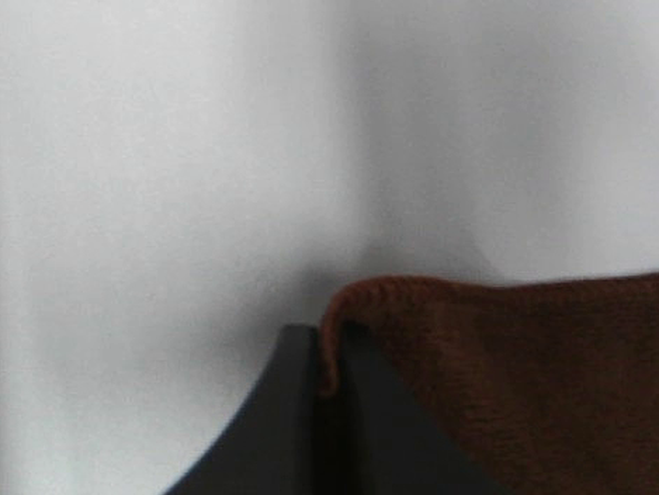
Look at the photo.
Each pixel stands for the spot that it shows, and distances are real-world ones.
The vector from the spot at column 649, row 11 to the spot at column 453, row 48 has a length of 4.4 cm.
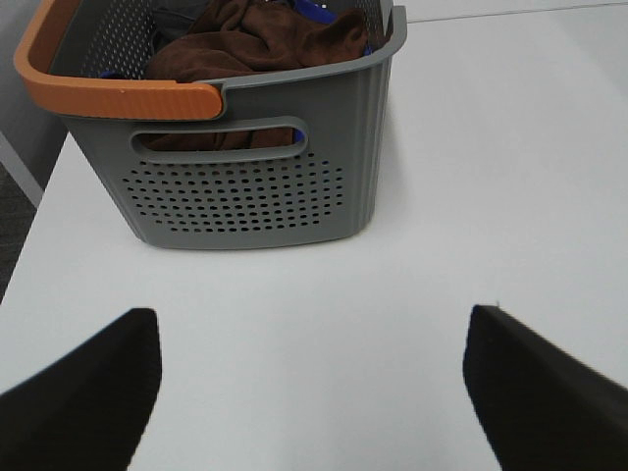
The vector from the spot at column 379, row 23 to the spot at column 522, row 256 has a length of 24.1 cm.
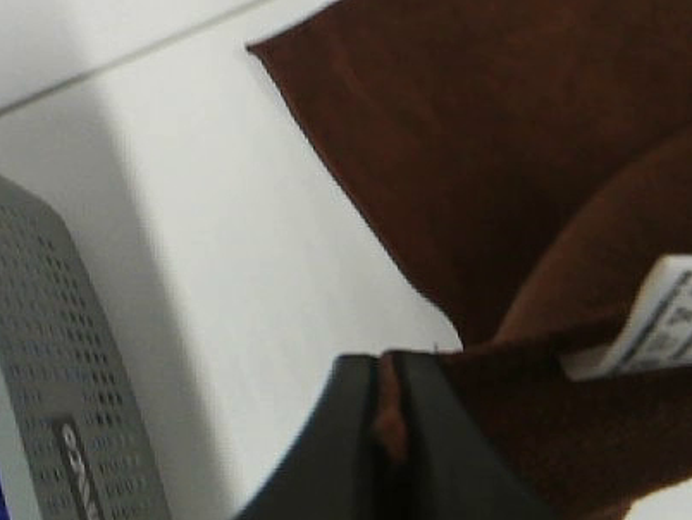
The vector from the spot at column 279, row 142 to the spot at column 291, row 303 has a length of 9.0 cm.
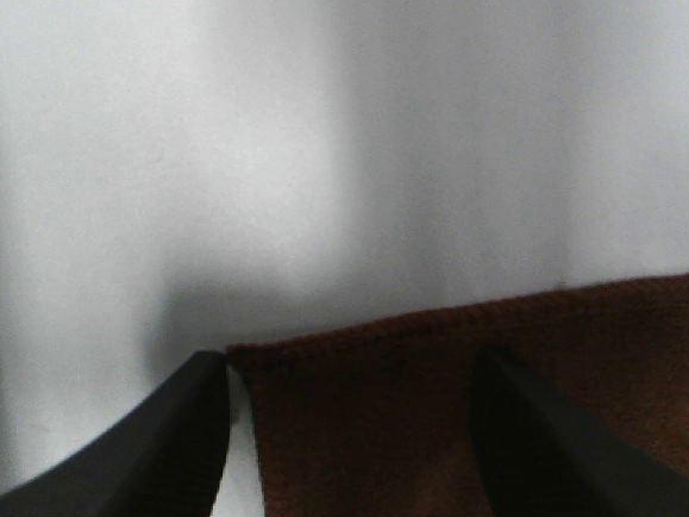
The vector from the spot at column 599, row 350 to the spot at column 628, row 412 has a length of 1.6 cm.
